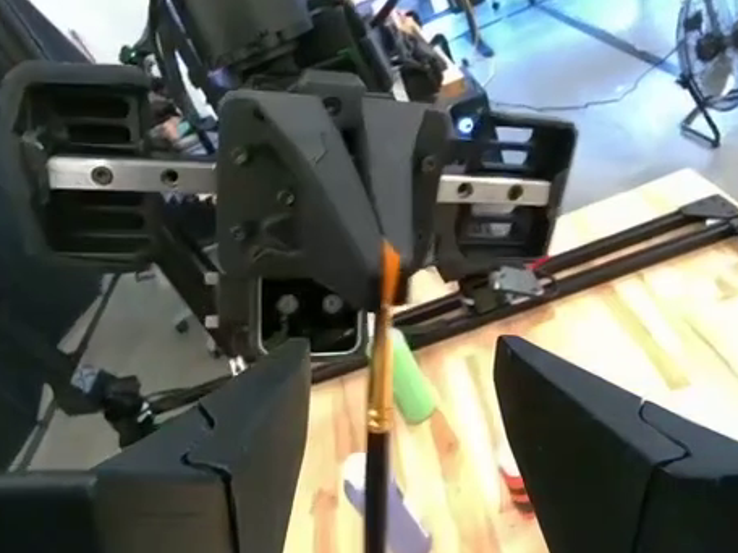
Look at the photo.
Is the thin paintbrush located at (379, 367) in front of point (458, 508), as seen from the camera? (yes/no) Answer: yes
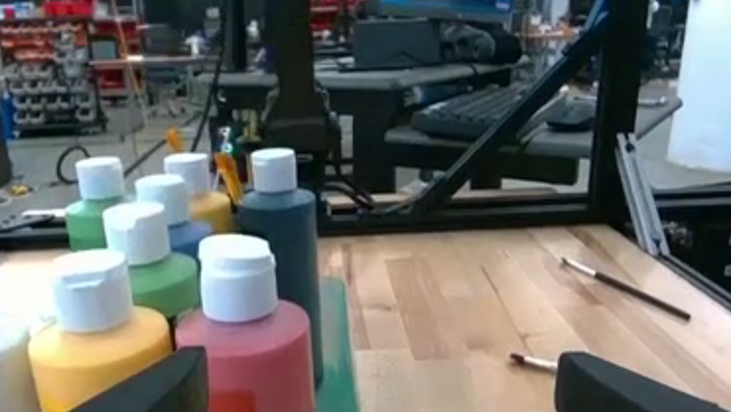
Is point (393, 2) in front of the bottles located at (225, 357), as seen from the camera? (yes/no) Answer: no
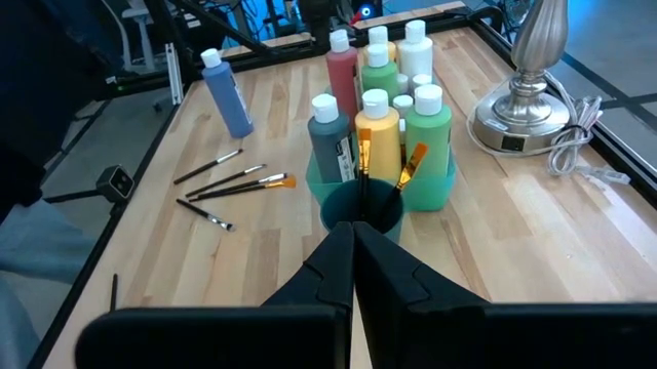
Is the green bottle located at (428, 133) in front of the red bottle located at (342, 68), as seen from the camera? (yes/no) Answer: yes
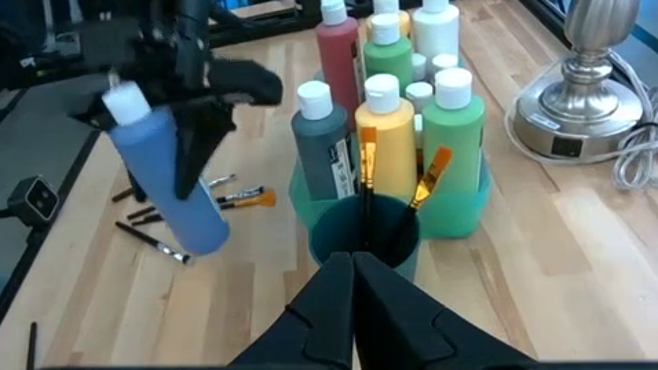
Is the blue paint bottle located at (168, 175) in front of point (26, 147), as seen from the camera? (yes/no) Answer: yes
